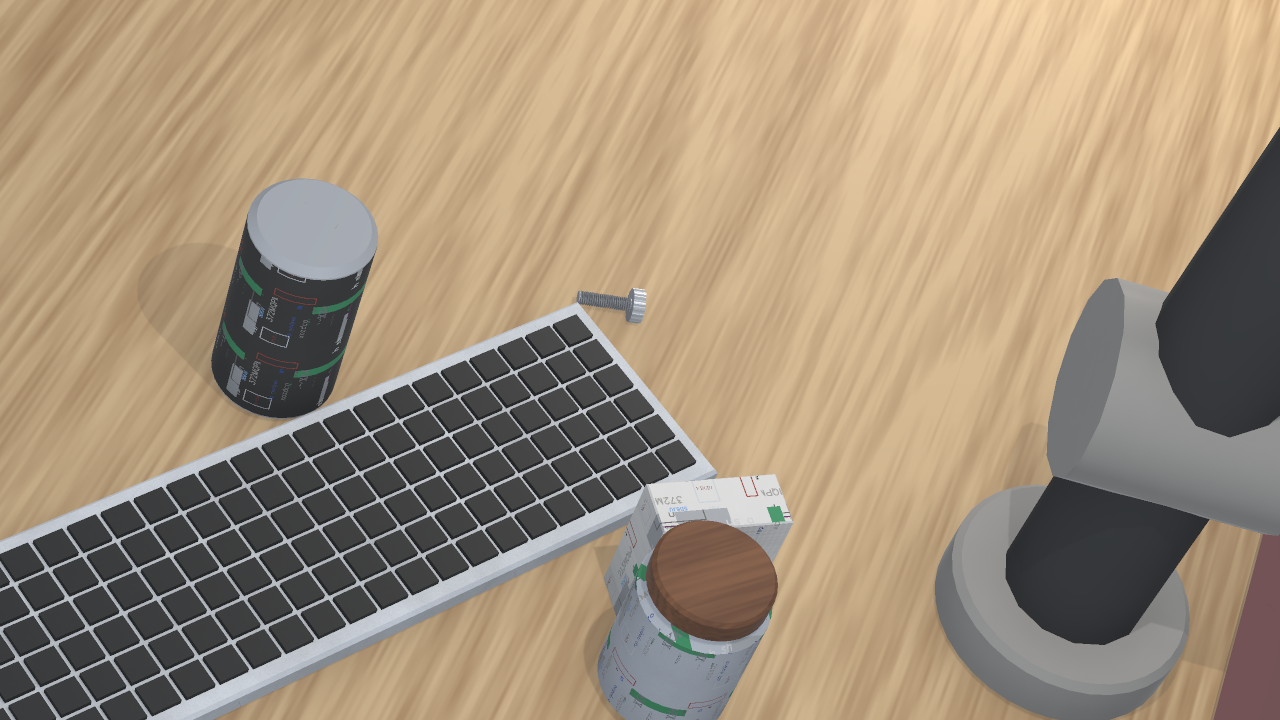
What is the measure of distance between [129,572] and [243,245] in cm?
17.1

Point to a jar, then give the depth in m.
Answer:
(688,624), 1.424 m

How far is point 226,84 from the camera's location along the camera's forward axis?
1697 millimetres

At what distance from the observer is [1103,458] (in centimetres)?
143.1

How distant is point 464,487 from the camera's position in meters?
1.539

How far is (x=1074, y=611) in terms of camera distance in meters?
1.543

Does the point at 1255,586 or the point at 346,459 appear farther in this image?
the point at 1255,586

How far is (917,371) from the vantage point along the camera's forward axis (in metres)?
1.701

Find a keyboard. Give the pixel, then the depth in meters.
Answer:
(332, 529), 1.500 meters

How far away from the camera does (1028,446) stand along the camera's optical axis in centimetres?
168.7

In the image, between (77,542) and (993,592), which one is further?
(993,592)

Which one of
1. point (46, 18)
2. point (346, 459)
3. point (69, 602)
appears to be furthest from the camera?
point (46, 18)

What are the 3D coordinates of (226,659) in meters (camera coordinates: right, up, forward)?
(-0.199, -0.144, 1.435)

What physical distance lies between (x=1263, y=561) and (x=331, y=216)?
163.7 centimetres

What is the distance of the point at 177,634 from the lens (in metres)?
1.437

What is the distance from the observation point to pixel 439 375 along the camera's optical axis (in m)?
1.582

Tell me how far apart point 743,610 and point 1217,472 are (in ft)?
0.777

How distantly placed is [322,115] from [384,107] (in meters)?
0.038

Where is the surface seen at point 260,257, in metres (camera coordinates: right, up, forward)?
(-0.187, 0.050, 1.470)
